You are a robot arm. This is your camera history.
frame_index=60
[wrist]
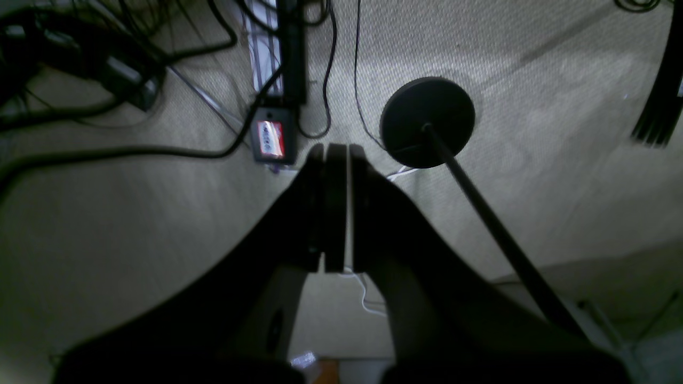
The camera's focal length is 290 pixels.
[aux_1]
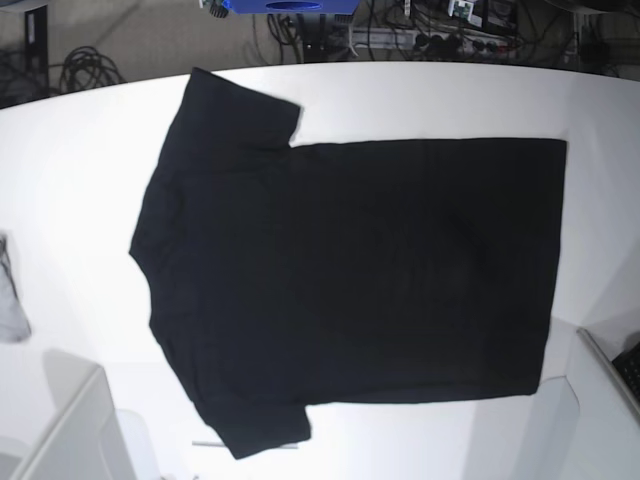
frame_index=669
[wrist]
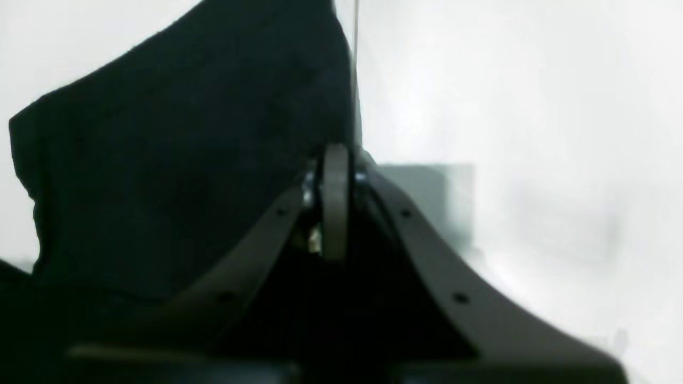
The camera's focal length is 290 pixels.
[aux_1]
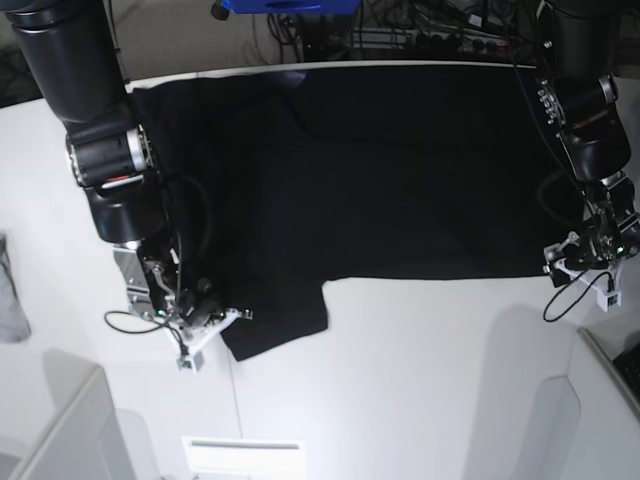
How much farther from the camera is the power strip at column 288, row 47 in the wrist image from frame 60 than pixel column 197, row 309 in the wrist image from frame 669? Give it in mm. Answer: 513 millimeters
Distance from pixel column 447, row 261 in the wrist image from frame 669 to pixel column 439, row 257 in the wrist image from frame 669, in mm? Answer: About 2 millimeters
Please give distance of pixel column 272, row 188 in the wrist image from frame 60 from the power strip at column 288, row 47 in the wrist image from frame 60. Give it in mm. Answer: About 390 millimeters
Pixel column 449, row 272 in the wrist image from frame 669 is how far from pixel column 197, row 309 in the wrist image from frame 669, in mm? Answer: About 51 millimeters
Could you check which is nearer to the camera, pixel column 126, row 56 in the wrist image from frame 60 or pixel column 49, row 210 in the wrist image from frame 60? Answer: Pixel column 126, row 56 in the wrist image from frame 60
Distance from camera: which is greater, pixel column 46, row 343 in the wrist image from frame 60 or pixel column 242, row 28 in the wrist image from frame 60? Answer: Pixel column 46, row 343 in the wrist image from frame 60
